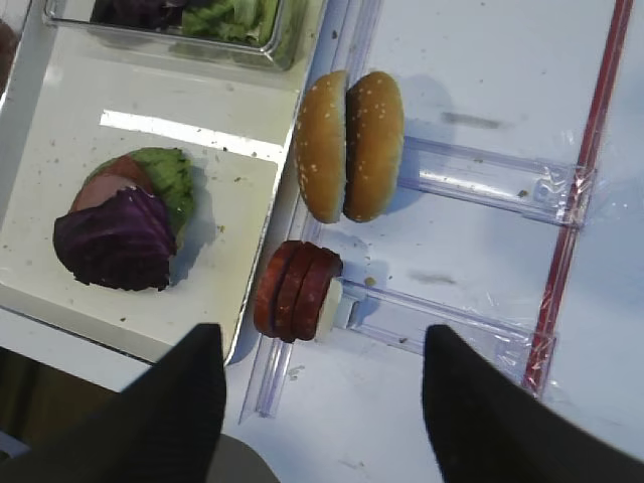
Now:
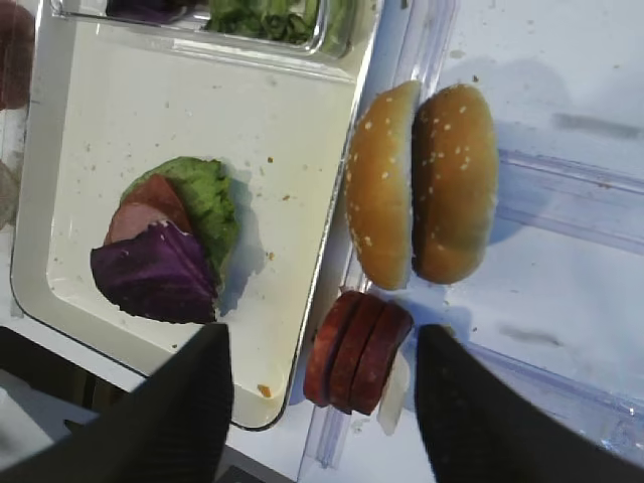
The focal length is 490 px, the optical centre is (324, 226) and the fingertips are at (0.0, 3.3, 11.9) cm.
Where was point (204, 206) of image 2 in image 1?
[166, 182]
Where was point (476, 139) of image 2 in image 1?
[389, 98]
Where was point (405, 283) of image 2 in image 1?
[339, 208]
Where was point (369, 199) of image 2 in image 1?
[315, 135]
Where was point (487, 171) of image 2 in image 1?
[397, 119]
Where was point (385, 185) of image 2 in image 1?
[327, 122]
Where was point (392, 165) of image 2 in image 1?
[333, 109]
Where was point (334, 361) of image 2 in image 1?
[281, 284]
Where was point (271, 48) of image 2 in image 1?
[230, 57]
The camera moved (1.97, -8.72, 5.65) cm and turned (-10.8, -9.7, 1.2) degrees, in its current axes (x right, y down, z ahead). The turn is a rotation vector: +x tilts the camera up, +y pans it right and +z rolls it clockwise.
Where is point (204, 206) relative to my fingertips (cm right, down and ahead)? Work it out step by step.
In image 1: (166, 182)
Lens distortion: small
With the camera's turn undone = (166, 182) rotated by (10.8, 9.7, -1.2) degrees = (248, 92)
Parallax in y = 92 - 206 = -114 px
Pixels from centre = 92 - 226 = -134 px
Depth = (focal length * move down - pixels from centre * move ahead) / parallax = (490 * (-8.72) - (-134) * 5.65) / (-114) = (-4272.8 - (-757.1)) / (-114) = -3515.7 / (-114) = 30.8 cm
Right of the camera = (x - centre x) * depth / focal length = (204 - 324) * 30.8 / 490 = -7.5 cm
Down from the camera = (y - centre y) * depth / focal length = (206 - 226) * 30.8 / 490 = -1.3 cm
From the fingertips = (right, down, depth) - fingertips = (-7.5, -1.3, 30.8) - (0.0, 3.3, 11.9) = (-7.5, -4.6, 18.9) cm
Is that point where the fingertips would close? no
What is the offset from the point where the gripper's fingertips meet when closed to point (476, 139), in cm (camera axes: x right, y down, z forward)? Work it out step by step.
In image 1: (389, 98)
Lens distortion: small
With the camera's turn undone = (389, 98) rotated by (10.8, 9.7, -1.2) degrees = (481, -17)
Parallax in y = -17 - 139 = -156 px
Pixels from centre = -17 - 226 = -243 px
Depth = (focal length * move down - pixels from centre * move ahead) / parallax = (490 * (-8.72) - (-243) * 5.65) / (-156) = (-4272.8 - (-1372.95)) / (-156) = -2899.85 / (-156) = 18.6 cm
Right of the camera = (x - centre x) * depth / focal length = (476 - 324) * 18.6 / 490 = 5.8 cm
Down from the camera = (y - centre y) * depth / focal length = (139 - 226) * 18.6 / 490 = -3.3 cm
From the fingertips = (right, down, depth) - fingertips = (5.8, -3.3, 18.6) - (0.0, 3.3, 11.9) = (5.8, -6.6, 6.7) cm
Is that point where the fingertips would close? no
